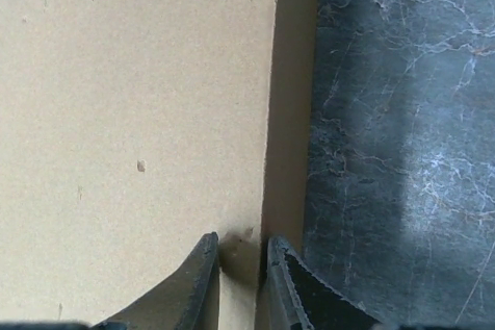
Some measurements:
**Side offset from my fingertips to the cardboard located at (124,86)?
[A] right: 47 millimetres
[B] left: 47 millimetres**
[B]

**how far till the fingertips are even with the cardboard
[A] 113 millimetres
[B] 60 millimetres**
[B]

